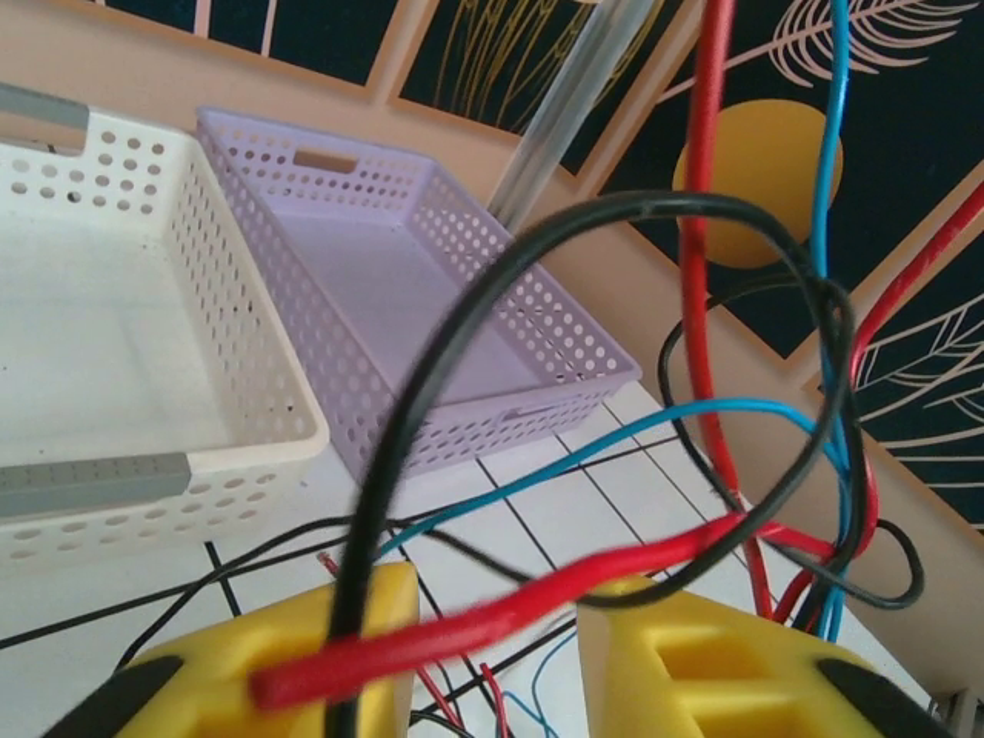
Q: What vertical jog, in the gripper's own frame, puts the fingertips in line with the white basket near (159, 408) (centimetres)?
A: Shift 9.7 centimetres down.
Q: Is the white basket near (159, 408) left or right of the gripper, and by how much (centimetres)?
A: I'd say 18.9 centimetres to the left.
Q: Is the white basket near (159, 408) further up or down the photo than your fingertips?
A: The white basket near (159, 408) is further up in the photo.
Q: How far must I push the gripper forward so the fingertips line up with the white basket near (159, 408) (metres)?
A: 0.226 metres along the approach axis.
